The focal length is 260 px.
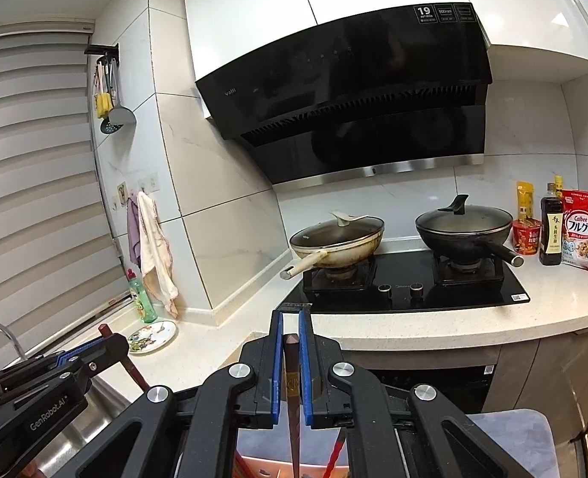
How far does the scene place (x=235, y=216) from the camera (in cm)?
94.3

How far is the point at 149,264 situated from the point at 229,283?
0.924 ft

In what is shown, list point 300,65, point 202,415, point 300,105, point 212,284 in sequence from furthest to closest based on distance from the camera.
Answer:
point 212,284 > point 300,105 > point 300,65 > point 202,415

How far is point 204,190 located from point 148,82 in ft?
1.367

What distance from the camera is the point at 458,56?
475 millimetres

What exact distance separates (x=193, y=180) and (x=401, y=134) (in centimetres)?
71.3

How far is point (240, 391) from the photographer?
2.75 inches

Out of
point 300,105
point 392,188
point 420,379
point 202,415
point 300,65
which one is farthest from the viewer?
point 392,188

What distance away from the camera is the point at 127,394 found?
1.598 feet

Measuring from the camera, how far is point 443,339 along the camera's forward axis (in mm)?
496

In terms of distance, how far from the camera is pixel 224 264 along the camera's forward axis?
0.867 metres

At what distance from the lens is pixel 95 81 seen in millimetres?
612

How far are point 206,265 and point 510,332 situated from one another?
2.818 feet

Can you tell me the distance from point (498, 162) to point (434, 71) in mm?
520

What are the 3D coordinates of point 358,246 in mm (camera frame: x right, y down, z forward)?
(188, 20, 756)

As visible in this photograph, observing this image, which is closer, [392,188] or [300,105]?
[300,105]

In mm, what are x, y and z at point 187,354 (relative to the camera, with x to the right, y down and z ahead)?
(-302, 322, 652)

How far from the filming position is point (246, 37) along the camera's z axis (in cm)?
65.8

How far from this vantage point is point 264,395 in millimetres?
69

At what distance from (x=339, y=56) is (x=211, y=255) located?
0.709 metres

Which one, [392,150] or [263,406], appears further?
[392,150]

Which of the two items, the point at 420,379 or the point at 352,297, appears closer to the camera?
the point at 420,379

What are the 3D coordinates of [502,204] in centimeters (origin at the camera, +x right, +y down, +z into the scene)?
(85.1, -15.4, 82.5)
